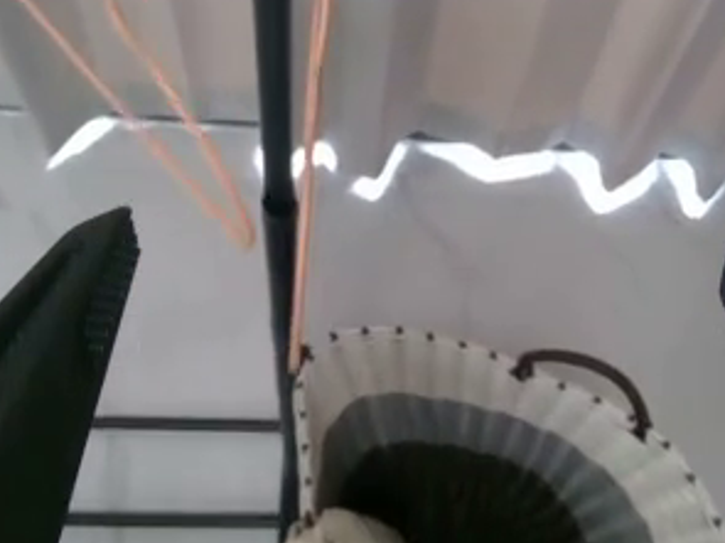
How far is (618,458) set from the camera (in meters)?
0.86

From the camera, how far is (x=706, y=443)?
4.182 feet

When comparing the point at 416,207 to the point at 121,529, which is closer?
the point at 121,529

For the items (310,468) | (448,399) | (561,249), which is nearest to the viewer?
(310,468)

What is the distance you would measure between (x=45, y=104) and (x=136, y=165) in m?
0.18

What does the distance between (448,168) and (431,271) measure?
0.735ft

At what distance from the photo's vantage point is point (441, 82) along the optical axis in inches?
52.71

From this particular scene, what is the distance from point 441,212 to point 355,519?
803mm

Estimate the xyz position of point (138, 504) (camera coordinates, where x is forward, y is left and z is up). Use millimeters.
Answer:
(1173, 326, -340)

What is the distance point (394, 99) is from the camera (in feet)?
4.27

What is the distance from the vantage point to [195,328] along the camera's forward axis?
1314 mm

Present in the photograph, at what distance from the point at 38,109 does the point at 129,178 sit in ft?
0.62

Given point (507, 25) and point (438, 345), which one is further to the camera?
point (507, 25)

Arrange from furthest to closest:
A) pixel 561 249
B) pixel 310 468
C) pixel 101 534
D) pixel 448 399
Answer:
pixel 561 249 > pixel 101 534 > pixel 448 399 > pixel 310 468

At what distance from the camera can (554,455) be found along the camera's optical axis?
970mm

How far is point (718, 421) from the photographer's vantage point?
4.243 feet

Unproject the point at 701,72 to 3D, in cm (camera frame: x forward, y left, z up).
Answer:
(125.8, -54.3, 31.9)

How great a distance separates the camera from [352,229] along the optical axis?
142.4 cm

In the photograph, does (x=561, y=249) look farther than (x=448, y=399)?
Yes

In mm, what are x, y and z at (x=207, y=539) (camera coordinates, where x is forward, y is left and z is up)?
(1156, 222, -385)

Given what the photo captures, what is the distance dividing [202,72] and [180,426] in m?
0.60

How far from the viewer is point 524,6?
3.849ft

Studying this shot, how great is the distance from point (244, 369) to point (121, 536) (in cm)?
30.2
